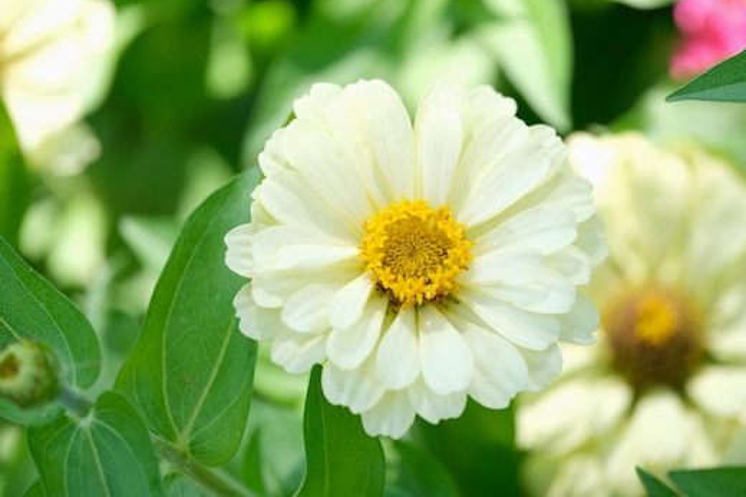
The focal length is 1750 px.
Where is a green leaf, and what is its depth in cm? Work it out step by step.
Location: (195, 338)
Edge pixels: (184, 453), (218, 189)
Apparent size = √((218 − 184)² + (453 − 189)²) = 266 px
Real size ≈ 4.6 cm
Depth = focal length × real size ÷ apparent size = 1750 × 4.6 ÷ 266 = 30.3 cm
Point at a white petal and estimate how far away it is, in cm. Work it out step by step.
Location: (720, 221)
Edge pixels: (707, 281), (730, 169)
Apparent size = √((730 − 707)² + (281 − 169)²) = 114 px
Real size ≈ 2.6 cm
Depth = focal length × real size ÷ apparent size = 1750 × 2.6 ÷ 114 = 39.9 cm
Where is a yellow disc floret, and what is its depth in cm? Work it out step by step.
Location: (415, 252)
Edge pixels: (373, 215), (456, 290)
Apparent size = √((456 − 373)² + (290 − 215)²) = 112 px
Real size ≈ 1.8 cm
Depth = focal length × real size ÷ apparent size = 1750 × 1.8 ÷ 112 = 28.1 cm
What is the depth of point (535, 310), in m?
0.28
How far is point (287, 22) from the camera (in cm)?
46.9
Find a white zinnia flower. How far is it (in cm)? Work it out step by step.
Location: (415, 252)
Edge pixels: (251, 218), (587, 281)
Apparent size = √((587 − 251)² + (281 − 218)²) = 342 px
Real size ≈ 5.5 cm
Depth = focal length × real size ÷ apparent size = 1750 × 5.5 ÷ 342 = 28.1 cm
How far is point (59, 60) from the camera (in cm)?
42.8
